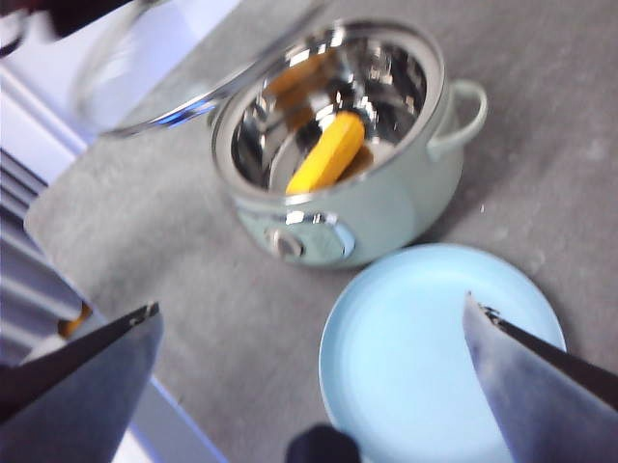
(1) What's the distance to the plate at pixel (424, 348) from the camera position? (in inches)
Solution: 15.2 in
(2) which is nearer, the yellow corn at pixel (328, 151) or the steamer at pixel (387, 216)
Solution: The steamer
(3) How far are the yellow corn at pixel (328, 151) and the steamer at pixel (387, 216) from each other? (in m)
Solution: 0.110 m
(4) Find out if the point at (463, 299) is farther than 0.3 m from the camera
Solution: Yes
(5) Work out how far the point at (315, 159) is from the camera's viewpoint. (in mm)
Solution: 456 mm
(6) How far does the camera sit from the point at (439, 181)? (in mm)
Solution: 401 mm
